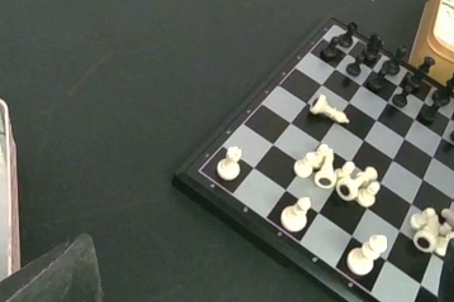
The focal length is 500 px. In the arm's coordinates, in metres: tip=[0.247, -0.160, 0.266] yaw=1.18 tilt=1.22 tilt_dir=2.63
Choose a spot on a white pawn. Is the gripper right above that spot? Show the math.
White pawn: at (361, 259)
Where the gripper would land: below the picture
Gap right in the picture ≈ 0.136 m
Gap up in the picture ≈ 0.123 m
Picture right, in the arm's axes = (cos(yaw), sin(yaw)) = (cos(1.18), sin(1.18)) = (0.381, 0.925)
Picture up, in the arm's axes = (-sin(yaw), cos(yaw)) = (-0.925, 0.381)
Move = gap right × picture right + gap up × picture up = 0.136 × (0.381, 0.925) + 0.123 × (-0.925, 0.381) = (-0.062, 0.173) m
Goal = tip + move = (0.247, -0.160) + (-0.062, 0.173) = (0.185, 0.013) m
Length of the move = √((-0.062)² + 0.173²) = 0.184 m
Lined up (within 0.02 m)? 0.184 ≥ 0.02, so no
